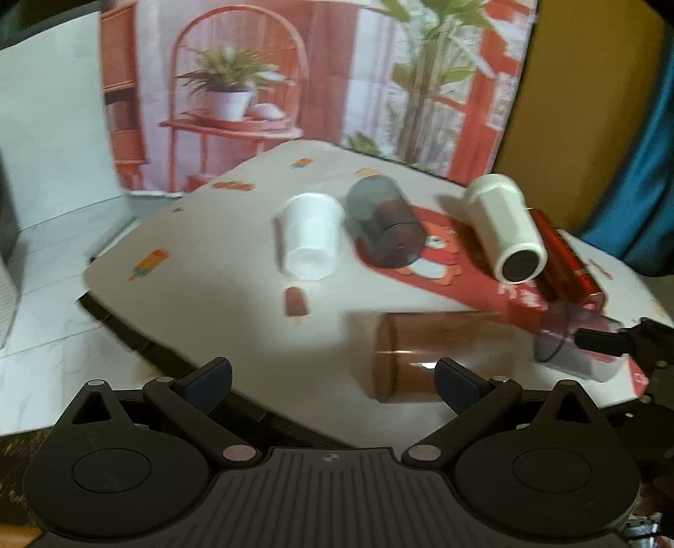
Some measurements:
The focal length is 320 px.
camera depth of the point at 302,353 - 0.246 metres
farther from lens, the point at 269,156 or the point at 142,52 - the point at 142,52
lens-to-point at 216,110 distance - 0.745 metres
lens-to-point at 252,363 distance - 0.234 metres
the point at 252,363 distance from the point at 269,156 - 0.417 metres
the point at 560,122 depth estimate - 0.471 metres
